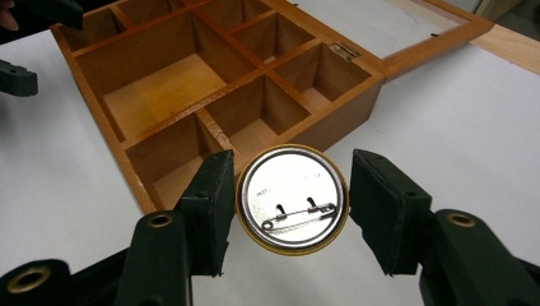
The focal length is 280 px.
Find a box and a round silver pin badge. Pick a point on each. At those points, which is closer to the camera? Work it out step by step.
Box: at (209, 77), depth: about 29.2 cm
Round silver pin badge: at (291, 191), depth: about 9.2 cm
Compare the depths: 9.2 < 29.2
Closer to the camera: round silver pin badge
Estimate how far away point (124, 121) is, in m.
0.263
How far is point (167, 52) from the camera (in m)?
0.294
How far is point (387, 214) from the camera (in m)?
0.072
